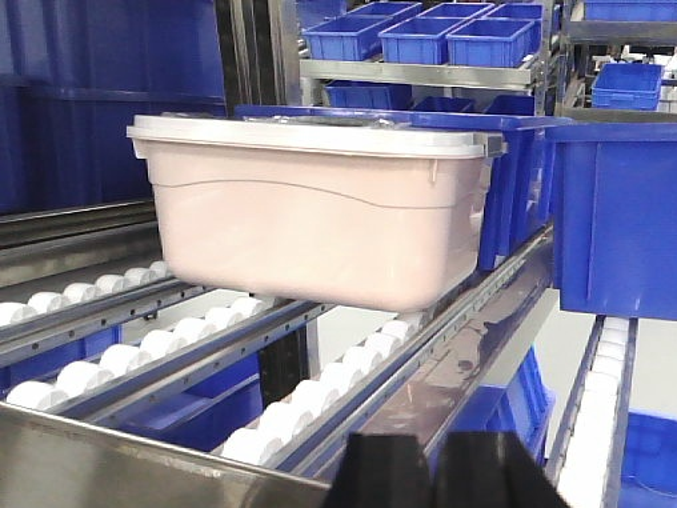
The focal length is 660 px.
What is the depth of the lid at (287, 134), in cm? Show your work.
True size: about 31.4 cm
Edges: (134, 124), (501, 148)
Apparent size = sqrt((501 - 134)^2 + (148 - 124)^2) = 368 px
Depth = focal length * true size / apparent size = 660 * 31.4 / 368 = 56.3 cm
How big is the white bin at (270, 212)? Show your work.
True size: about 29.1 cm
Edges: (156, 207), (480, 223)
Apparent size = sqrt((480 - 156)^2 + (223 - 207)^2) = 324 px
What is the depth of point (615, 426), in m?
0.417
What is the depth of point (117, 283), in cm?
64.9
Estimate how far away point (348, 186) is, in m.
0.523
